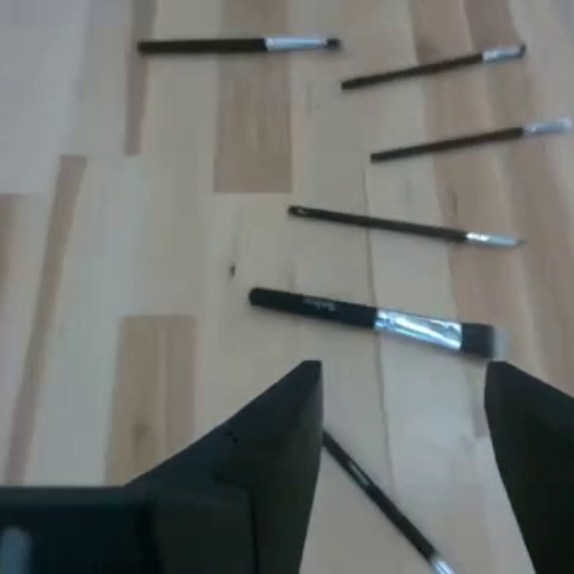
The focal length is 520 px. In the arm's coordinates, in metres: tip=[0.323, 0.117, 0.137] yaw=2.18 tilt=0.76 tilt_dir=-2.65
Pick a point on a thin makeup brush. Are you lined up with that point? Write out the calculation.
Thin makeup brush: pixel (504, 53)
Where the gripper would land if it went straight down: (341, 447)
Offset right in the image ≈ 0.111 m
Offset up in the image ≈ 0.265 m
Image right, in the arm's axes = (cos(yaw), sin(yaw)) = (cos(2.18), sin(2.18)) = (-0.572, 0.820)
Image up, in the arm's axes = (-sin(yaw), cos(yaw)) = (-0.820, -0.572)
Move = offset right * image right + offset up * image up = 0.111 * (-0.572, 0.820) + 0.265 * (-0.820, -0.572) = (-0.281, -0.061) m
Target = tip + move = (0.323, 0.117) + (-0.281, -0.061) = (0.042, 0.056) m
Length of the move = sqrt((-0.281)^2 + (-0.061)^2) = 0.288 m
Lined up (within 0.02 m)? 0.288 >= 0.02, so no
